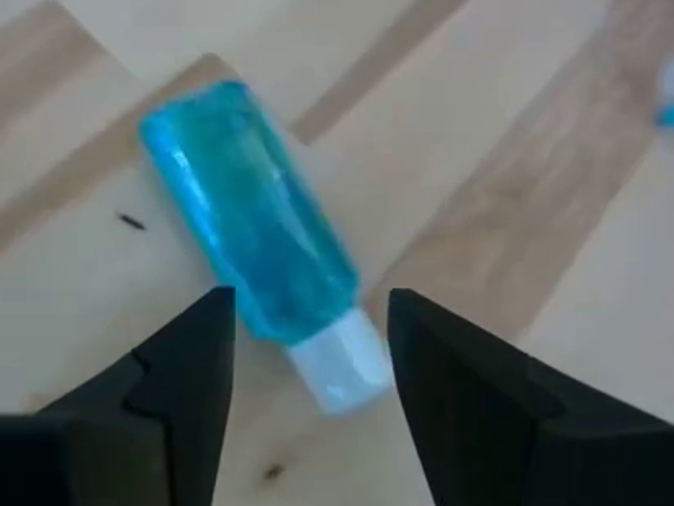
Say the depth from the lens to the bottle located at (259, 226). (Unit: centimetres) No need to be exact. 14 cm
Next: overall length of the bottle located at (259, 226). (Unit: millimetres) 95 mm
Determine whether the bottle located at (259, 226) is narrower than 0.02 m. no
